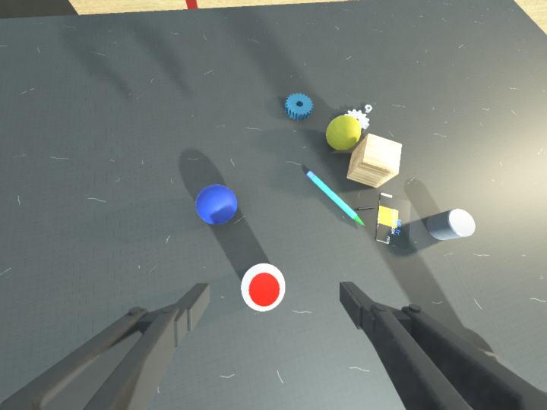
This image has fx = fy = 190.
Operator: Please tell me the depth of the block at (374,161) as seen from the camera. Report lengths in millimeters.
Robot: 289
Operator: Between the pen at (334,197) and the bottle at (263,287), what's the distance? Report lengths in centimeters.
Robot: 19.4
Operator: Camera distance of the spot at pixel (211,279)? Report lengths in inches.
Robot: 10.6
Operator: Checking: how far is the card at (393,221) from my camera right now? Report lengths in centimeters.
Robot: 32.0
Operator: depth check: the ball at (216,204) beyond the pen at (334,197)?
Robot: No
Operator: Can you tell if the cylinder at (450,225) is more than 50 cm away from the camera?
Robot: No
